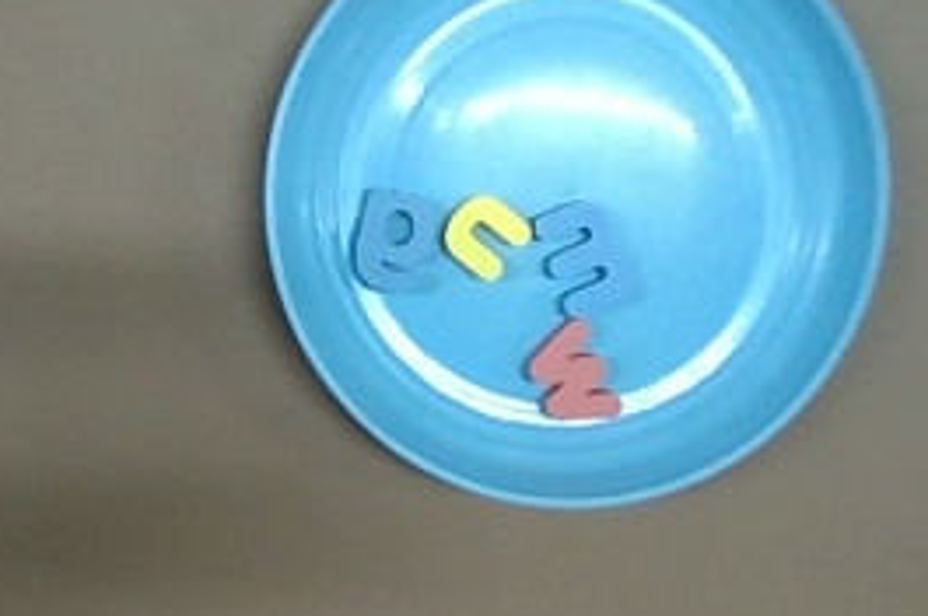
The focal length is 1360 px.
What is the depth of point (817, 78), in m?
0.433
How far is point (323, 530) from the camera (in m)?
0.456
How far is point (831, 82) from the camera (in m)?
0.430
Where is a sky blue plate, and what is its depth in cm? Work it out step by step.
Pixel: (600, 64)
Endpoints: (267, 192), (887, 192)
Size in the image = 887 - 267 = 620 px
Physical size ~ 19.5 cm
Depth = focal length * physical size / size in the image = 1360 * 19.5 / 620 = 42.8 cm
